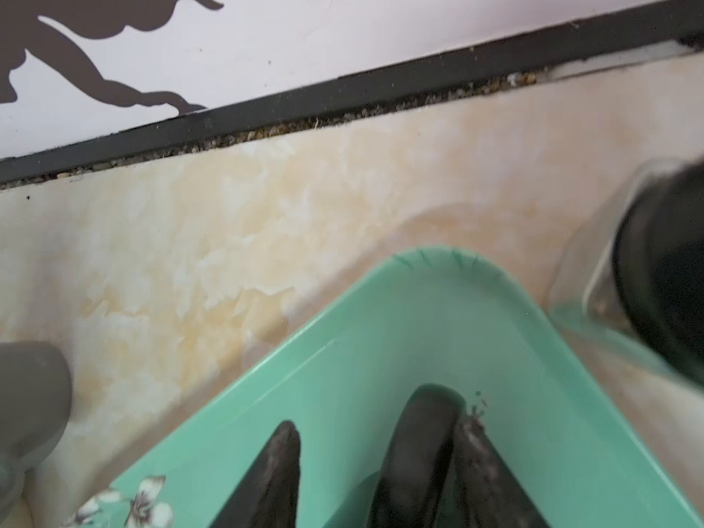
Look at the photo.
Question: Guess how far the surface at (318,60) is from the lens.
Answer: The camera is 22.1 cm from the surface at (318,60).

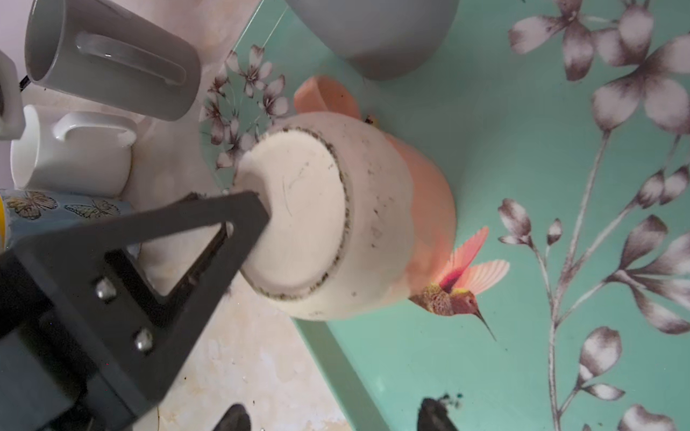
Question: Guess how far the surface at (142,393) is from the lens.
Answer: The camera is 11.5 cm from the surface at (142,393).

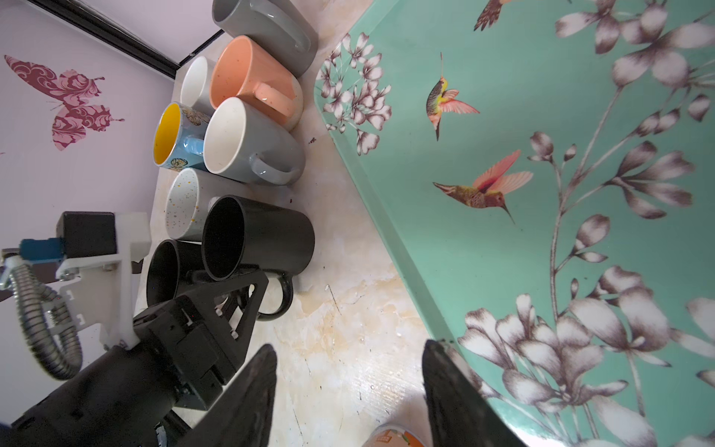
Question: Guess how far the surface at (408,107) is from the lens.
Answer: The camera is 25.8 cm from the surface at (408,107).

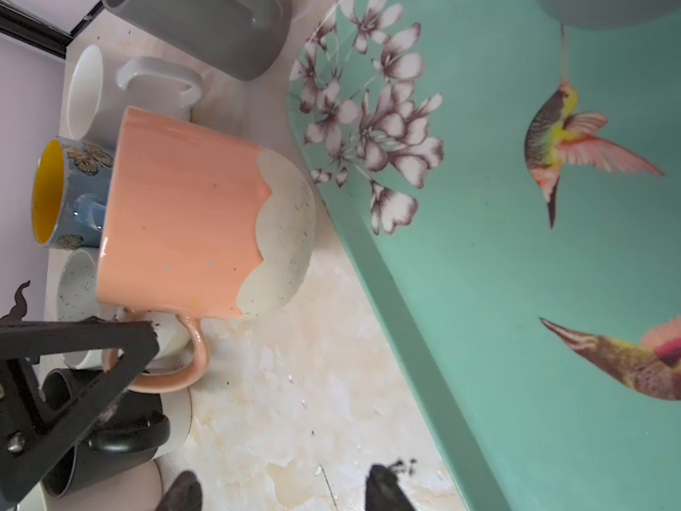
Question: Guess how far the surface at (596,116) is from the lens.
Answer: The camera is 18.6 cm from the surface at (596,116).

